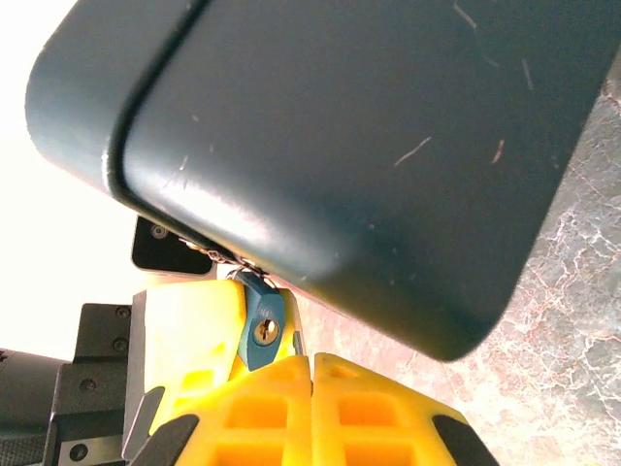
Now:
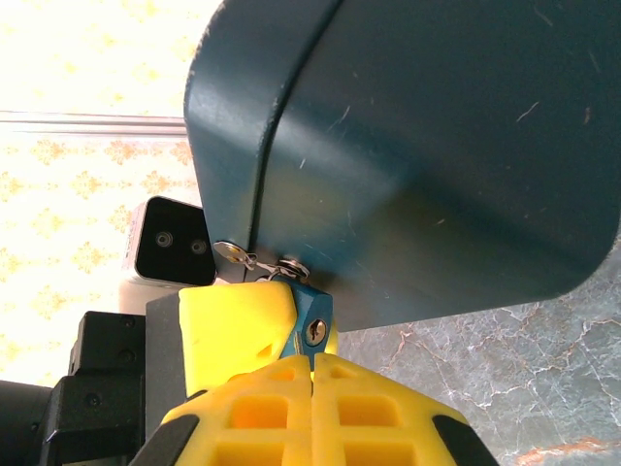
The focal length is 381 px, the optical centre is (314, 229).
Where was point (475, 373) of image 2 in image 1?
[484, 386]
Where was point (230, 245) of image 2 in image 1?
moved
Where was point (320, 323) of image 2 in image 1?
moved
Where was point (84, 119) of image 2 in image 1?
hidden
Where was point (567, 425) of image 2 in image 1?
[573, 448]
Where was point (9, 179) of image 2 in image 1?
[65, 190]
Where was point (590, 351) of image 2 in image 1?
[593, 370]
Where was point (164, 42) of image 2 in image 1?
hidden
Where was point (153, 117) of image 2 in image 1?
hidden
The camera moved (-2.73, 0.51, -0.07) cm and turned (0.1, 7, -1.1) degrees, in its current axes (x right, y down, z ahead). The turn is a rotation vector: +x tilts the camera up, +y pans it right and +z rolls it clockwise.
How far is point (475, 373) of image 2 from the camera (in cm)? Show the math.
In image 1: (484, 386)
Lens distortion: small
Corrected for the turn = (484, 386) rotated by (-0.1, -7, 1.1) degrees = (428, 382)
Parallax in x = 428 - 475 = -47 px
Pixels from centre = 428 - 314 = 114 px
Depth = (focal length * move right - pixels from centre * move ahead) / parallax = (381 * (-2.73) - 114 * (-0.07)) / (-47) = (-1040.13 - (-7.98)) / (-47) = -1032.15 / (-47) = 22.0 cm
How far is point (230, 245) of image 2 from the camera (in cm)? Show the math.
In image 1: it moved, so can't triangulate
Estimated depth ~ 12.2 cm
